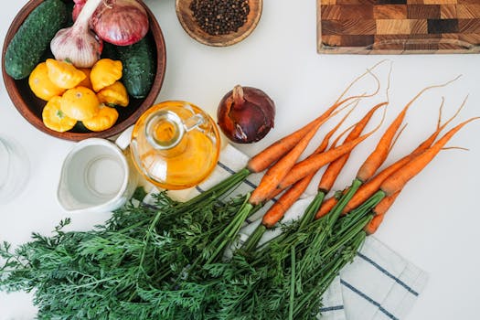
> For my lab report, what is the width of the clear glass object at (x=175, y=144)?
[A] 5.0 cm
[B] 7.1 cm
[C] 10.1 cm
[C] 10.1 cm
> What width must the gripper clear to close on the red onion at (x=246, y=114)?
[A] 6.8 cm
[B] 10.6 cm
[A] 6.8 cm
> Wider than 2 cm? I mean the cucumber at (x=138, y=67).
[A] No
[B] Yes
[B] Yes
> How far is the clear glass object at (x=175, y=144) from me, looking through this camera?
[A] 145.2 cm
[B] 82.8 cm
[B] 82.8 cm
> Can you estimate how wide the white ceramic cup at (x=96, y=177) actually is?
[A] 4.9 cm
[B] 9.1 cm
[B] 9.1 cm
